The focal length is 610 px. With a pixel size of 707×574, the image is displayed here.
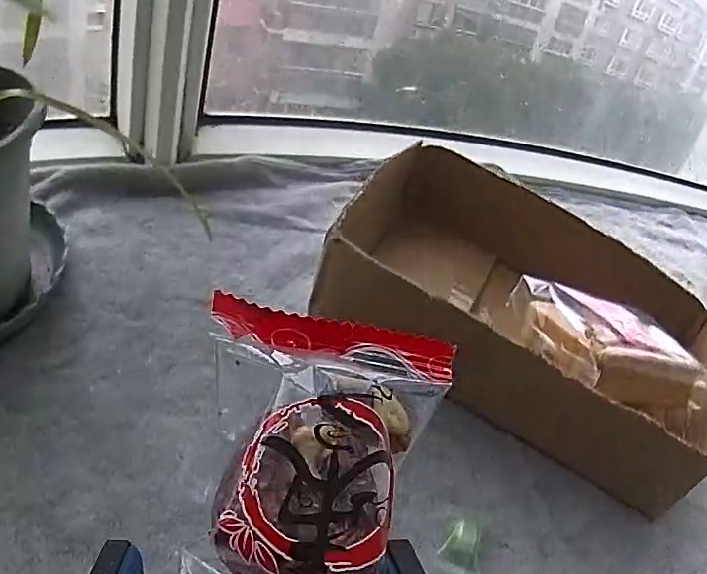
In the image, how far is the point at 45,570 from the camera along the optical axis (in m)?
0.206

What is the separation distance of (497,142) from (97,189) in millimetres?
384

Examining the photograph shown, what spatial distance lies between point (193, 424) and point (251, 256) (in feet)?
0.451

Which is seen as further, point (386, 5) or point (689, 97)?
point (689, 97)

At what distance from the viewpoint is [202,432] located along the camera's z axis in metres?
0.280

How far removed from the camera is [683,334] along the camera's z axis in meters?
0.417

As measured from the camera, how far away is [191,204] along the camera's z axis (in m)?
0.417

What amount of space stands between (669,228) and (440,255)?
1.228ft

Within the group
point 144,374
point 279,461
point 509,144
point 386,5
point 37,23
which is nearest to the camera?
point 279,461

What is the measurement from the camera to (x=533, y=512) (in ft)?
0.979

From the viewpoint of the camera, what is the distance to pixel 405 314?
318 millimetres

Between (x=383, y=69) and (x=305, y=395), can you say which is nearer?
(x=305, y=395)

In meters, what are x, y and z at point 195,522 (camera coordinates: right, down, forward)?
(-0.068, 0.102, 0.244)

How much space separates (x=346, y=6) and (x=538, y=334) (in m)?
0.292

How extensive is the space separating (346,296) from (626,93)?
1.531 feet

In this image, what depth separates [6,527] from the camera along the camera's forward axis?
214mm

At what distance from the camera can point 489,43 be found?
20.31 inches

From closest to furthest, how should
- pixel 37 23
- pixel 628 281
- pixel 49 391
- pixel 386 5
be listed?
pixel 37 23 < pixel 49 391 < pixel 628 281 < pixel 386 5

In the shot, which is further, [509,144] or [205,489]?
[509,144]

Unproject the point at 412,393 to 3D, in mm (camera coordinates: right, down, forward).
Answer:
(13, 23, 130)

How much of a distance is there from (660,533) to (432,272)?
22.8cm

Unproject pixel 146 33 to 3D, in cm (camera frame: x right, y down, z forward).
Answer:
(-13.1, -17.6, 37.0)

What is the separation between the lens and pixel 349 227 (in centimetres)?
35.6
